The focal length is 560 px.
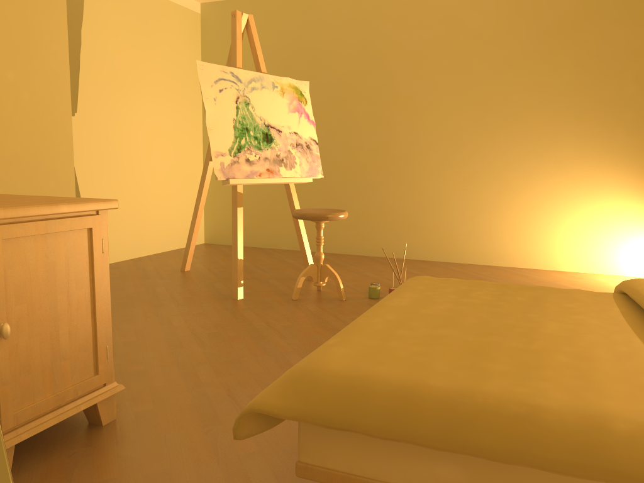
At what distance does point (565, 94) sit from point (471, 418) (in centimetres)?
403

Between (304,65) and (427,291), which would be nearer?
(427,291)

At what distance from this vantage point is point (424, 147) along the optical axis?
191 inches

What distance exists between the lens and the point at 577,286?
3.95 meters

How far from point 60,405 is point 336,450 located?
92cm

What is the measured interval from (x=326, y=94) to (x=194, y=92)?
1364mm

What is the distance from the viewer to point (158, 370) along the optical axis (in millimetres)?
2258

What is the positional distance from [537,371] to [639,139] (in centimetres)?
380

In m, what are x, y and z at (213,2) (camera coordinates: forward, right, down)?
(5.46, -1.06, -2.34)

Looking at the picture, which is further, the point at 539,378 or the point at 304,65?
the point at 304,65

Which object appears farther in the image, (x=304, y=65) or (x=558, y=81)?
(x=304, y=65)

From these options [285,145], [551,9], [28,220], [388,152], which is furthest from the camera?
[388,152]

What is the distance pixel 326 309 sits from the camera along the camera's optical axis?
3249 millimetres

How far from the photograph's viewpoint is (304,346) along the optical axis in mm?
2585

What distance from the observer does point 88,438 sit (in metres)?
1.70

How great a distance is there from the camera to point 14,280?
4.76ft

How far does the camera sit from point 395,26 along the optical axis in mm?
4808

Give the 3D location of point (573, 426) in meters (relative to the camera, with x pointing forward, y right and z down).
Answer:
(0.93, 0.42, 0.31)

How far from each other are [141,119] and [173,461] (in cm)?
386

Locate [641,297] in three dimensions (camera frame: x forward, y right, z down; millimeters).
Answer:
(1566, 898, 156)

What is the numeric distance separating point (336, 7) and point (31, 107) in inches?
134

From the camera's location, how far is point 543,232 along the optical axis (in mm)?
4550

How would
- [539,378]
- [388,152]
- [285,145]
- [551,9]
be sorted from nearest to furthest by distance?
[539,378], [285,145], [551,9], [388,152]
